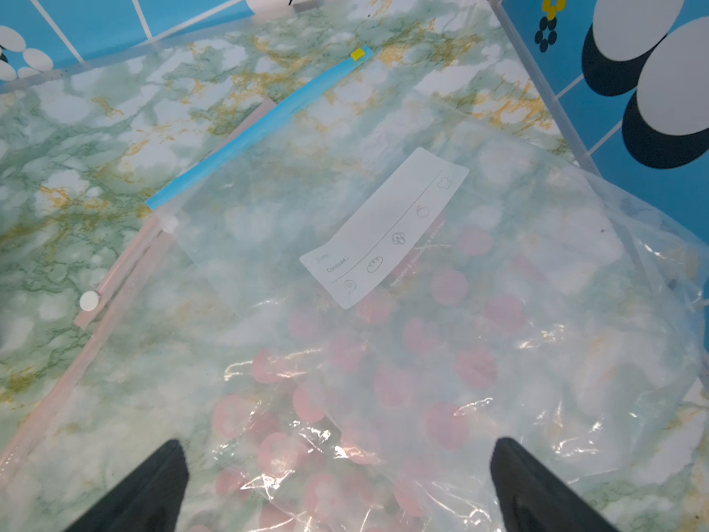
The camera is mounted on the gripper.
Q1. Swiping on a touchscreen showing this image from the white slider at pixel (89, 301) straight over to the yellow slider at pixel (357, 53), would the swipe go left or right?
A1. Right

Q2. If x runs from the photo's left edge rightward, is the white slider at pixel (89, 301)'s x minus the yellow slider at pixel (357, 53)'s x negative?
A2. Yes

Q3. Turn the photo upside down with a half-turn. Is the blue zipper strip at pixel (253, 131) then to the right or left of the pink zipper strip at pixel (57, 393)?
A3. Left

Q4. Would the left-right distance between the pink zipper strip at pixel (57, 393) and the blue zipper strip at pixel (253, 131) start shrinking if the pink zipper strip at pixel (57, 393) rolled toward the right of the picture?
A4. Yes

